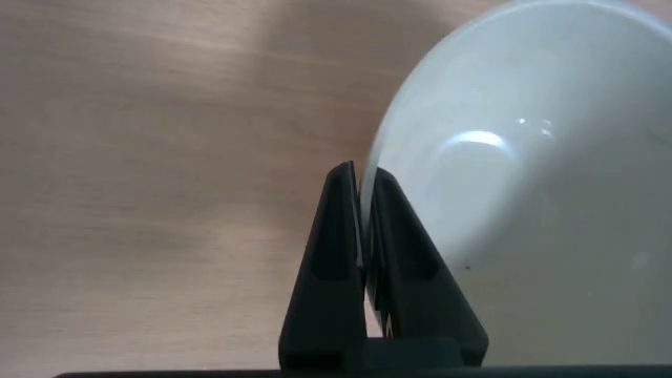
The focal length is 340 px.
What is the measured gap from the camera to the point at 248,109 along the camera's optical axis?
15.5 centimetres

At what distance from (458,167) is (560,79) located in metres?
0.051

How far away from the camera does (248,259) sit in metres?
0.143

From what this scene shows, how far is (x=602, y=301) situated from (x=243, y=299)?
14.5 cm

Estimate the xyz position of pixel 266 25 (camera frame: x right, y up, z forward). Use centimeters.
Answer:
(-3.3, 8.2, 16.4)

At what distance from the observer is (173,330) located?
0.133m

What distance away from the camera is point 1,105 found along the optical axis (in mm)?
133

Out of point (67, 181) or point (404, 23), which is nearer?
point (67, 181)

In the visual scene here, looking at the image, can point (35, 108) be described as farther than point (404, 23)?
No

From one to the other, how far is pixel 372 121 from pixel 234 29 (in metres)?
0.078

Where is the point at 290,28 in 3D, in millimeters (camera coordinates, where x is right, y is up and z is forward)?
(-22, 81, 167)

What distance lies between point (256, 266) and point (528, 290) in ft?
0.389

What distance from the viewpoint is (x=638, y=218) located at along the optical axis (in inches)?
5.31

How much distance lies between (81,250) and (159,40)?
0.312 ft

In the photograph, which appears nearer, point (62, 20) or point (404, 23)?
point (62, 20)

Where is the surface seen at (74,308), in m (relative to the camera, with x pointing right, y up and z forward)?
(-0.098, -0.043, 0.127)

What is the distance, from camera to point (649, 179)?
0.434ft

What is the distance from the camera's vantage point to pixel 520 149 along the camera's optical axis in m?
0.157

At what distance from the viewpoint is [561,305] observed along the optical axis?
14.1 cm

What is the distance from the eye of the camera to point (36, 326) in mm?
123

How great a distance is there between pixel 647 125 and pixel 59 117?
0.230 metres
